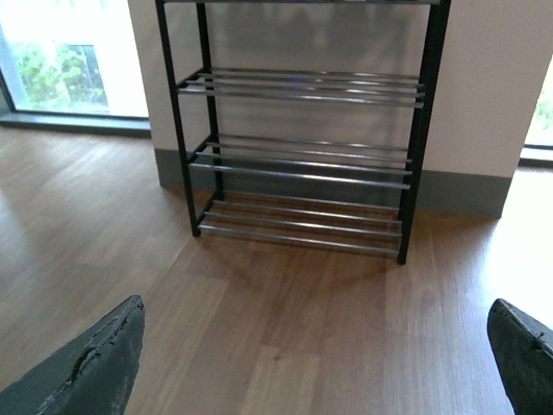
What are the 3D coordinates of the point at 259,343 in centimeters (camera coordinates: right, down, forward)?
(-3.1, 25.5, 77.2)

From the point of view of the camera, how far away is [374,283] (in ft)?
2.917

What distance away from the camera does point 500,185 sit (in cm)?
100.3

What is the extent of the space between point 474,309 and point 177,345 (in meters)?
0.587

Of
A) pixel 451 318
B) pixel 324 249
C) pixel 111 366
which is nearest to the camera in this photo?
pixel 111 366

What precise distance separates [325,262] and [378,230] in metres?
0.177

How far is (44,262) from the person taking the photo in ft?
3.267

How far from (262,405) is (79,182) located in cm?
96.7

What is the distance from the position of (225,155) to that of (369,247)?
0.452m

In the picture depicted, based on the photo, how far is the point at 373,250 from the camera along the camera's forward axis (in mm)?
970

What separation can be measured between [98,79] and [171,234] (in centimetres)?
79.8

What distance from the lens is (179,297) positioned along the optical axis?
2.886 feet

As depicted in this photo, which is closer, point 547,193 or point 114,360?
point 114,360

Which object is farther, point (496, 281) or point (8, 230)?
point (8, 230)

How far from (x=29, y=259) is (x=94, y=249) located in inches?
6.03

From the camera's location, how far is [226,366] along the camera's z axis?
2.416 ft

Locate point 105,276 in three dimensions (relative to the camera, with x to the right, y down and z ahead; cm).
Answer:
(-38.8, 15.8, 94.2)

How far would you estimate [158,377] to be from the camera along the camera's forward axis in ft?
2.381

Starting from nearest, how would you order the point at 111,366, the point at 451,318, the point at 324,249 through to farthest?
the point at 111,366, the point at 451,318, the point at 324,249

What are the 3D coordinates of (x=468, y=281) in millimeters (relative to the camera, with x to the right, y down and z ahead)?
(415, 159, 886)

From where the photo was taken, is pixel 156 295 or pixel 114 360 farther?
pixel 156 295

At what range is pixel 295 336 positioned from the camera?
78.1cm

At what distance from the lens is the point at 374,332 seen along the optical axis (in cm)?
77.8
